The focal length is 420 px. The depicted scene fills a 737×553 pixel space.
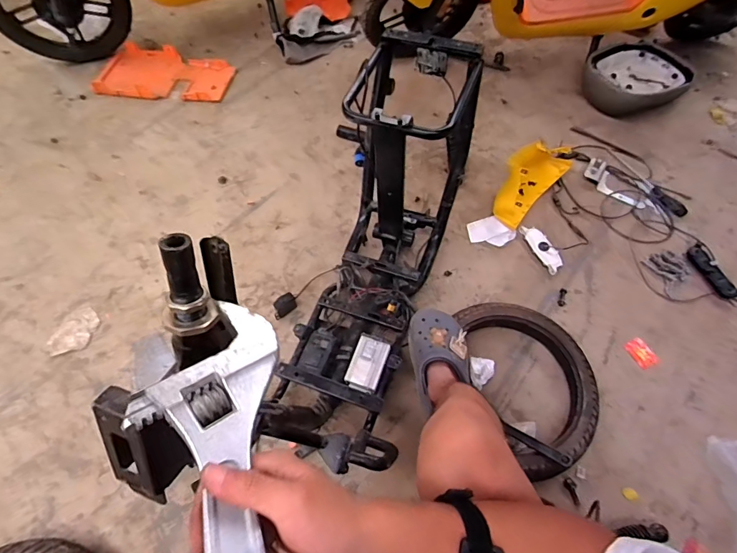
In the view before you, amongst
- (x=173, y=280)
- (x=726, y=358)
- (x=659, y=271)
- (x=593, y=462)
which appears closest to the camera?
(x=173, y=280)

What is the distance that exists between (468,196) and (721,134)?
1100 millimetres

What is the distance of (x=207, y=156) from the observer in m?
1.275

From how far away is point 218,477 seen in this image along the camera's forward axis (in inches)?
10.09

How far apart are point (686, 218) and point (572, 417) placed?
80.4 centimetres

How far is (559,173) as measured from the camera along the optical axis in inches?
48.31

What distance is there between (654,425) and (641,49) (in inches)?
53.94

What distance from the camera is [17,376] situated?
36.75 inches

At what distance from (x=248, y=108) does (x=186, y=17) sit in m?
0.573

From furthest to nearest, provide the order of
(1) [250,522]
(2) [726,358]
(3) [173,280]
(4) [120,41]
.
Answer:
1. (4) [120,41]
2. (2) [726,358]
3. (3) [173,280]
4. (1) [250,522]

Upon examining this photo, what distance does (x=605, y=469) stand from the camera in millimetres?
834

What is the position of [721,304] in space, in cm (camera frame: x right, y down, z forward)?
(92.7, 7.5, 104.9)

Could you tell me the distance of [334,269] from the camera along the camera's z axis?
1.060 meters

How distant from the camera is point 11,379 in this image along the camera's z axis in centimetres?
92.8

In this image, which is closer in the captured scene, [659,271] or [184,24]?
[659,271]

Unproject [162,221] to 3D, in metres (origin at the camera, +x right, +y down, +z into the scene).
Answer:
(-0.547, -0.147, 1.148)

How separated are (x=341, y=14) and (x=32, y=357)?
149.6 centimetres

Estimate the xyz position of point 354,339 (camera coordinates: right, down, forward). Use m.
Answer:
(-0.029, 0.137, 0.908)

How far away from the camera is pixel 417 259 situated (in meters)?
1.025

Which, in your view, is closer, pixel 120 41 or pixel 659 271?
pixel 659 271

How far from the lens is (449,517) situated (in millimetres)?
309

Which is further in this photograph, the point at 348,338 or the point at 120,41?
the point at 120,41

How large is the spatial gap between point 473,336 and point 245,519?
29.96 inches
